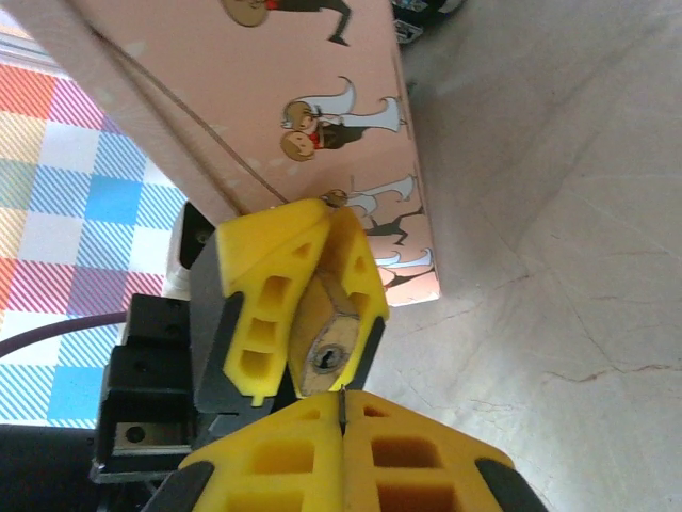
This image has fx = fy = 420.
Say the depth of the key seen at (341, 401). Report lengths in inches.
roughly 3.3 inches

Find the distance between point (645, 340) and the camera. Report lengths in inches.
roughly 5.8 inches

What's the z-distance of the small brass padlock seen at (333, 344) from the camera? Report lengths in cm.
roughly 12.8 centimeters

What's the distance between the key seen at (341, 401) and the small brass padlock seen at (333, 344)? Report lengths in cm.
roughly 4.5 centimeters

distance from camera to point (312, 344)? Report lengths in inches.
roughly 4.9 inches

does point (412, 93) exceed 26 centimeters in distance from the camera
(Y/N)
Y

